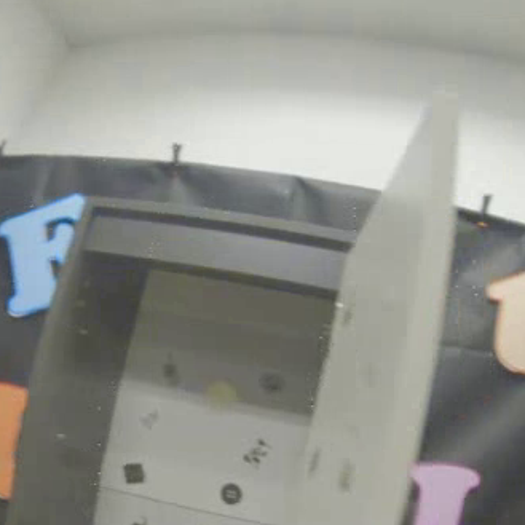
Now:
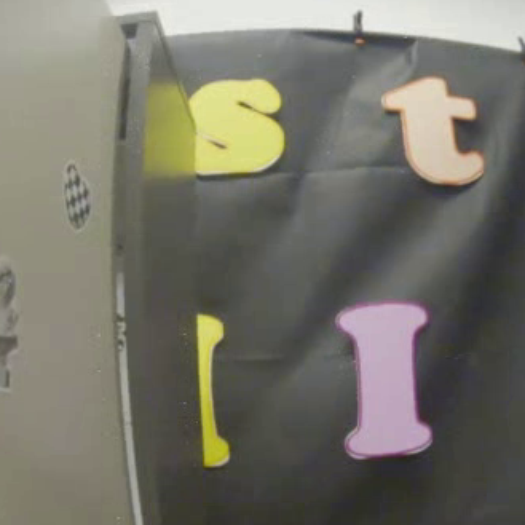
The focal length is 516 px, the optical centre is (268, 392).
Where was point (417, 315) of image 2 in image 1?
[472, 478]
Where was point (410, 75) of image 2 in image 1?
[516, 266]
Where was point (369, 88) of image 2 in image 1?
[479, 274]
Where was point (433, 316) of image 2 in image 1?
[484, 481]
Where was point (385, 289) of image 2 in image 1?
[452, 453]
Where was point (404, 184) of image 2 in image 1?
[487, 367]
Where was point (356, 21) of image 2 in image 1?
[484, 204]
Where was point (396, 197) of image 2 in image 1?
[478, 377]
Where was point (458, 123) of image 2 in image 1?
out of view
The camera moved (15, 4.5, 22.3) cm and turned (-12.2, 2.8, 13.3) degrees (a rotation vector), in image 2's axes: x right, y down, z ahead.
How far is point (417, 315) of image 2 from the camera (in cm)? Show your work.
In image 1: (472, 478)
Lens distortion: too large to triangulate
Depth by eye ≈ 95.3 cm
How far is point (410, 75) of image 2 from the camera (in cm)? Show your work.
In image 1: (516, 266)
Lens distortion: too large to triangulate
Depth by eye ≈ 89.9 cm
